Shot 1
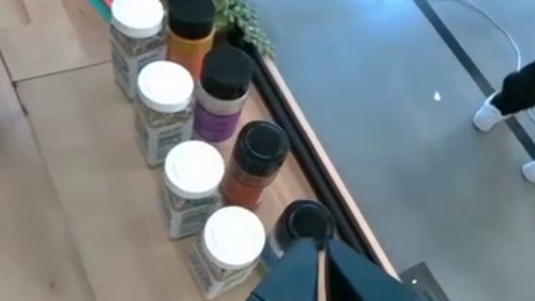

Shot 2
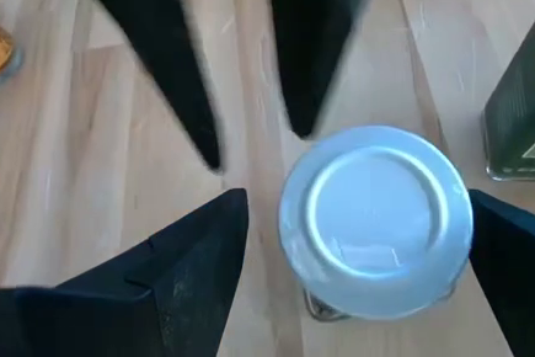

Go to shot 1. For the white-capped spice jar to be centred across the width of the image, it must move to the right.
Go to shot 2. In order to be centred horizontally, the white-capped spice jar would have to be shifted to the left.
